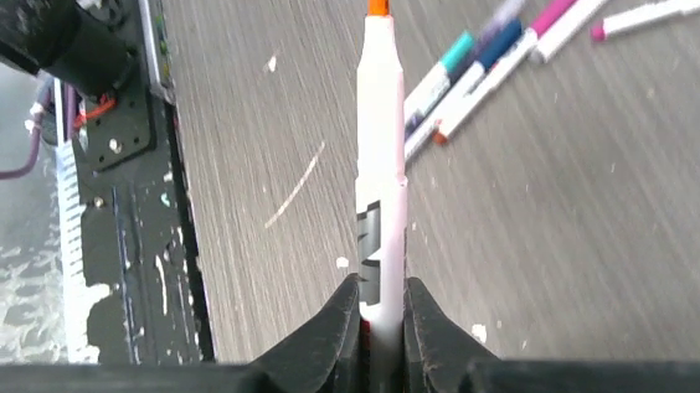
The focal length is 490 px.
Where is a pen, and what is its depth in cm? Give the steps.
Location: (382, 185)
Edges: (356, 233), (405, 233)
Span in pixels = 405 − 356 = 49 px
Real span ≈ 1.1 cm
Depth = focal length × real span ÷ span in pixels = 490 × 1.1 ÷ 49 = 11.0 cm
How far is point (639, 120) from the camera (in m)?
0.30
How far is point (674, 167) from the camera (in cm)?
28.9
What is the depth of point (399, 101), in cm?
11.4
